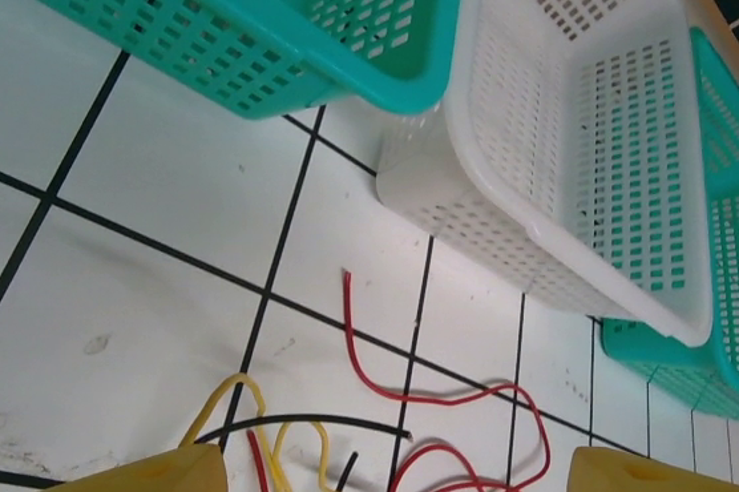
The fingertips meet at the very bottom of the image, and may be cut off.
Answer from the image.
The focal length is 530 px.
Sideways and up-down adjustment to point the claw at the teal basket at pixel x=274, y=36? (in metres)
=> 0.038 m to the left / 0.068 m up
How far must the end effector move forward until its tips are level with the teal basket at pixel x=274, y=36? (in metres)
=> roughly 0.115 m
Where is the white basket at pixel x=554, y=166 left-right relative to the gripper fingers, and how far? (in metres)
=> 0.143 m to the right
distance from camera to the white basket at pixel x=554, y=166? (in metres)
=> roughly 0.463 m
